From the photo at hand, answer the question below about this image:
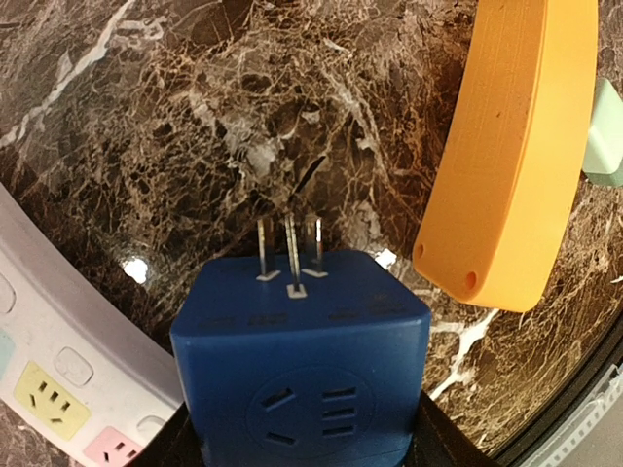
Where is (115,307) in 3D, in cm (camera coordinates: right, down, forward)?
(-8.1, 3.2, 12.7)

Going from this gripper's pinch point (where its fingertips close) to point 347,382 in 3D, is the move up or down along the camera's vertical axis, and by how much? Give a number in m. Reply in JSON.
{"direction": "up", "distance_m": 0.021}

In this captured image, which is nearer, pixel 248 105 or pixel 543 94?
pixel 543 94

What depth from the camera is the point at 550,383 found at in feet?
0.56

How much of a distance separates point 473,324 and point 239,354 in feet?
0.43

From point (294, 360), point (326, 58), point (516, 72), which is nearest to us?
point (294, 360)

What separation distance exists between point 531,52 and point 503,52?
1.7 centimetres

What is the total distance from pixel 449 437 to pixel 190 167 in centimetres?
12.0

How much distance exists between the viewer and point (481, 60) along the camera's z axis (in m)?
0.11

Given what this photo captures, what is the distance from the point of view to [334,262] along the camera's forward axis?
107mm

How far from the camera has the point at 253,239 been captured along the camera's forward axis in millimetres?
128

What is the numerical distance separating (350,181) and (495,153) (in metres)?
0.06

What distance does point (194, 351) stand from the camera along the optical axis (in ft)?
0.21

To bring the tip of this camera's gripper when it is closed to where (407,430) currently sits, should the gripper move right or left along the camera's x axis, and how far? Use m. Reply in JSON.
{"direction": "right", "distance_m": 0.025}

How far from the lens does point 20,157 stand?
10.8 centimetres

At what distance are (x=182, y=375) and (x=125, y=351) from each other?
6.1cm

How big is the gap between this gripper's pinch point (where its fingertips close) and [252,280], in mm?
44

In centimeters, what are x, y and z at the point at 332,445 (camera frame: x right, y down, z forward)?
(0.7, 5.3, 7.3)

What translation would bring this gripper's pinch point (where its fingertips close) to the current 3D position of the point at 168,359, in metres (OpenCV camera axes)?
(-0.059, -0.002, 0.034)

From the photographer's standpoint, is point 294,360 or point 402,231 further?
point 402,231

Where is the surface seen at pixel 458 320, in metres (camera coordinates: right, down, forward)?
(0.075, 0.042, 0.148)

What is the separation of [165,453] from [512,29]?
0.549 feet

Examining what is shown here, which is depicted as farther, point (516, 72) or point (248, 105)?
point (248, 105)

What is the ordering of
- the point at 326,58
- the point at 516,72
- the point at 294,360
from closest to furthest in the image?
the point at 294,360 < the point at 516,72 < the point at 326,58

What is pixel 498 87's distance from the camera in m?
0.10

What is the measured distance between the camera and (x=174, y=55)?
0.358ft

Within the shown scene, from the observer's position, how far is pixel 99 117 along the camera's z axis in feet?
0.36
